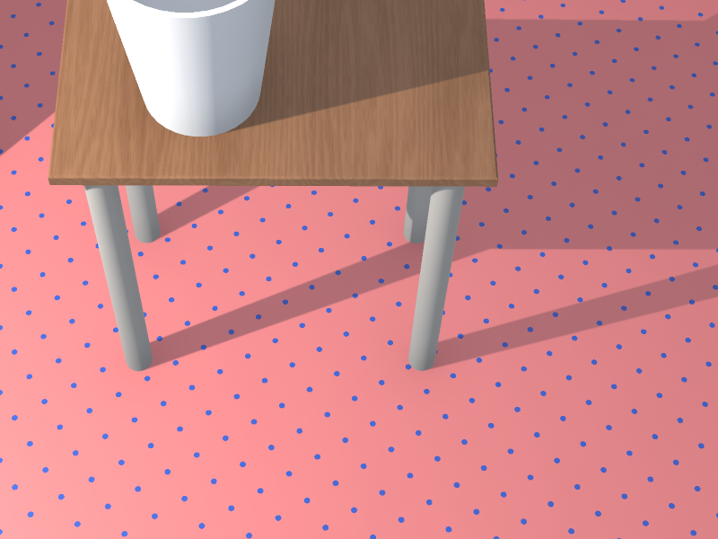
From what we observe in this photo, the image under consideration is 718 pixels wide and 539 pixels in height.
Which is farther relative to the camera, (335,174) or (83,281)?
(83,281)

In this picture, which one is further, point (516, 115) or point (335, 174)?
point (516, 115)

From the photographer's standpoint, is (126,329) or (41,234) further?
(41,234)

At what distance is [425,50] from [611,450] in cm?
27.9

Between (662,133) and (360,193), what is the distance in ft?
0.694

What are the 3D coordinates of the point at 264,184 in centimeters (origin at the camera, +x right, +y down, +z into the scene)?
(-4.6, -4.1, 69.8)

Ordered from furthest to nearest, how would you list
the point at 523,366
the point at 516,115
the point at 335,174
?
1. the point at 516,115
2. the point at 523,366
3. the point at 335,174

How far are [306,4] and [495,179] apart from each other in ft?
0.463

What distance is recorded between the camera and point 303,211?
3.083ft

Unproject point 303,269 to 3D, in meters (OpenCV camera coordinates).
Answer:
(-0.035, 0.000, 0.918)

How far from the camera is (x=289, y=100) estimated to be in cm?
71.7

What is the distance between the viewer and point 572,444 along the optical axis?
2.833 feet

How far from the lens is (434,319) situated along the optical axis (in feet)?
2.717

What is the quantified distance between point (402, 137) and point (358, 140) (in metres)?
0.022

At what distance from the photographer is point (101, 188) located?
70.5 cm

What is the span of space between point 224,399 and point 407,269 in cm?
14.5

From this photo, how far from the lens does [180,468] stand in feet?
2.781

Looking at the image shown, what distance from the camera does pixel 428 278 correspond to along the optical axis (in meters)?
0.789

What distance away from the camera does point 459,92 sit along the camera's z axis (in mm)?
722

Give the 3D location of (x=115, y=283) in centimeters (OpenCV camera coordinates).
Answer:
(-13.2, 0.8, 78.5)

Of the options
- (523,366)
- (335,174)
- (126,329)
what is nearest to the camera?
(335,174)

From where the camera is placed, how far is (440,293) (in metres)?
0.802

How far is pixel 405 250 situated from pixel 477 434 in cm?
13.4
